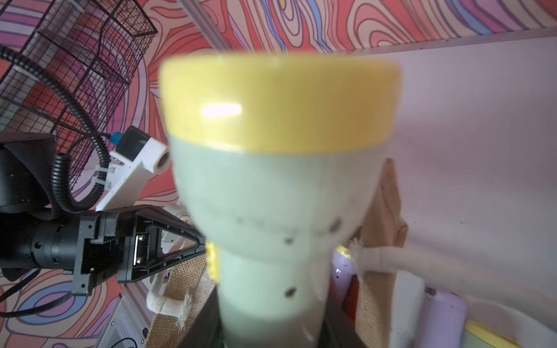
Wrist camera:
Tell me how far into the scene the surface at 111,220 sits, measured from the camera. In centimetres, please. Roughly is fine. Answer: 18 centimetres.
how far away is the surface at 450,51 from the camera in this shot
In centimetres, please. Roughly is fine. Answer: 38 centimetres.
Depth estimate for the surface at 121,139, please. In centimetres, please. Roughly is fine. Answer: 21 centimetres.
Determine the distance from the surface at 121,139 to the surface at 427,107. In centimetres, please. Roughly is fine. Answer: 48 centimetres.
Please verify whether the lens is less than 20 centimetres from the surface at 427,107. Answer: Nope.
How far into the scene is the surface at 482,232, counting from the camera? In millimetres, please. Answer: 266 millimetres.
